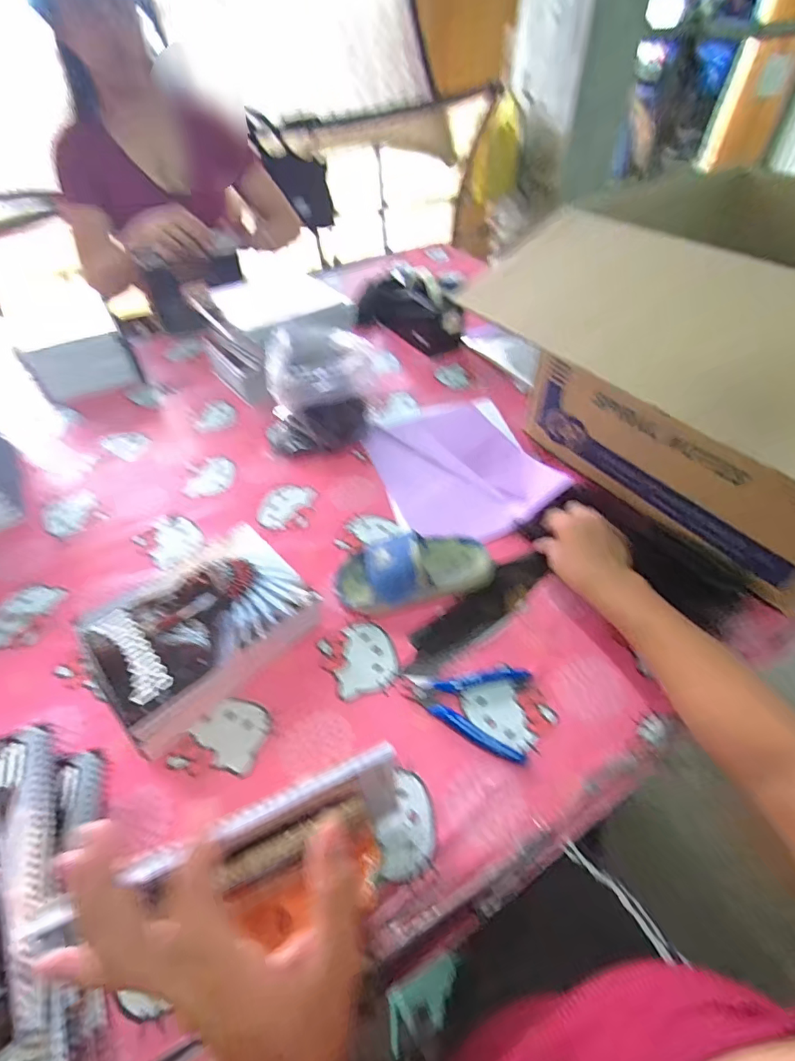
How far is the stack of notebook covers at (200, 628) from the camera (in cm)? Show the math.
Edge pixels: (105, 701), (279, 554)
True size parallel to the image plane ≈ 23.6 cm
Size in the image = √((279 − 105)² + (701 − 554)²) = 228 px
Focal length ≈ 480 px
Distance from the camera = focal length × true size / size in the image = 480 × 23.6 / 228 = 49.7 cm
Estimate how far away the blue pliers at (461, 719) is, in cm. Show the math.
Edge pixels: (406, 680), (531, 679)
True size parallel to the image plane ≈ 12.0 cm
Size in the image = √((531 − 406)² + (680 − 679)²) = 125 px
Distance from the camera = focal length × true size / size in the image = 480 × 12.0 / 125 = 46.1 cm
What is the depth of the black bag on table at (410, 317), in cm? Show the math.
Edge pixels: (356, 311), (463, 312)
True size parallel to the image plane ≈ 20.9 cm
Size in the image = √((463 − 356)² + (312 − 311)²) = 107 px
Distance from the camera = focal length × true size / size in the image = 480 × 20.9 / 107 = 93.8 cm
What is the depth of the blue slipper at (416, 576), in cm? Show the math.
Edge pixels: (335, 589), (489, 553)
True size parallel to the image plane ≈ 17.8 cm
Size in the image = √((489 − 335)² + (589 − 553)²) = 158 px
Distance from the camera = focal length × true size / size in the image = 480 × 17.8 / 158 = 54.1 cm
